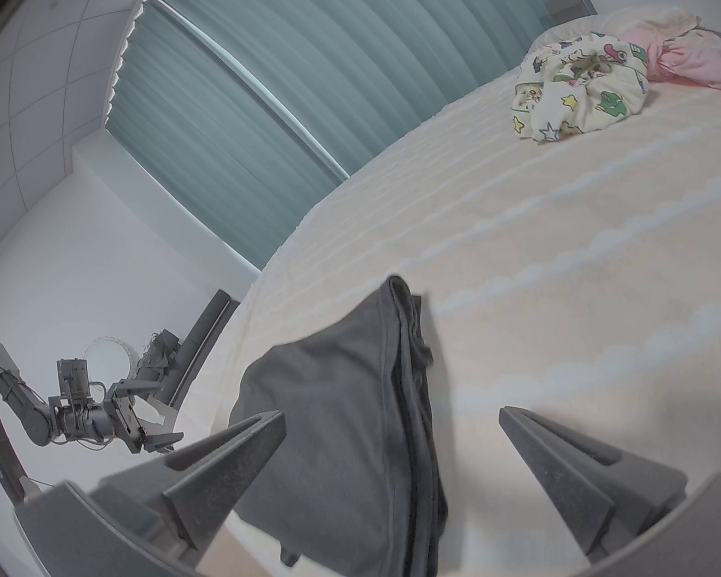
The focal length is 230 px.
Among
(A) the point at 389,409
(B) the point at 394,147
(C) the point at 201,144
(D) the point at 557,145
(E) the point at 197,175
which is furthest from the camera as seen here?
(E) the point at 197,175

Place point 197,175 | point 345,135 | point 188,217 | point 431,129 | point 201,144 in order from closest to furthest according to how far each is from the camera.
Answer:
point 431,129 → point 345,135 → point 201,144 → point 197,175 → point 188,217

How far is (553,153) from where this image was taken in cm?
18.7

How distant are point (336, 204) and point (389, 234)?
0.63 meters

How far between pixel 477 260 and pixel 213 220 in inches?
107.40

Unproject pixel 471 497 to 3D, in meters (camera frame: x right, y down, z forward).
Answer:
(0.051, 0.102, 0.081)

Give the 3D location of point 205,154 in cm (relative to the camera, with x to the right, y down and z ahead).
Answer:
(-135.9, -115.5, 169.7)

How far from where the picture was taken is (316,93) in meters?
1.26

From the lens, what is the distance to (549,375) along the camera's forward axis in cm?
9.3

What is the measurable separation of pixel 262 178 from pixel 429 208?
1916mm

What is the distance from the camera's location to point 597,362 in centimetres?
7.8

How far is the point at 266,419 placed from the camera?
3.31 inches

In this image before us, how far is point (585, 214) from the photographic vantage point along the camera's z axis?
0.411 feet

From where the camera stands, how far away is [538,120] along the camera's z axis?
7.44 inches

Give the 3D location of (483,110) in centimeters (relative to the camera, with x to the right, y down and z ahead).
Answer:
(30.1, -45.8, 46.6)

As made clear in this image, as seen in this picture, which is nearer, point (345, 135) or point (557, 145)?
point (557, 145)

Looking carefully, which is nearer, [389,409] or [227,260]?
[389,409]

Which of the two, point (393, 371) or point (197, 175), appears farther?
point (197, 175)

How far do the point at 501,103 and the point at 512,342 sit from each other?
24.20 inches

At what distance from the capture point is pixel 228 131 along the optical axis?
1528mm

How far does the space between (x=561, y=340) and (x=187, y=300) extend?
269.0 centimetres

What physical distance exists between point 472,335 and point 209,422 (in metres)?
0.53

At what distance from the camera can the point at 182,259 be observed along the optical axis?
2.10 meters
